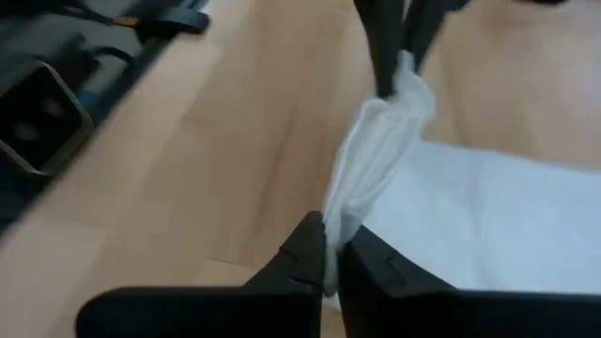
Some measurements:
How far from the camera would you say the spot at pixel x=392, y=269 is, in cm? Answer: 6.5 cm
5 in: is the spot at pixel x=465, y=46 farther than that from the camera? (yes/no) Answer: Yes
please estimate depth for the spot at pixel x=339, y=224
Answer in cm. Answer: 9.3 cm
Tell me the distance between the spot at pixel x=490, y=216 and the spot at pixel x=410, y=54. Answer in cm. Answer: 9.9 cm
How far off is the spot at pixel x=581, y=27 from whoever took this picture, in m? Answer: 0.322 m
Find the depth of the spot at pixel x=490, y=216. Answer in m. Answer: 0.166 m
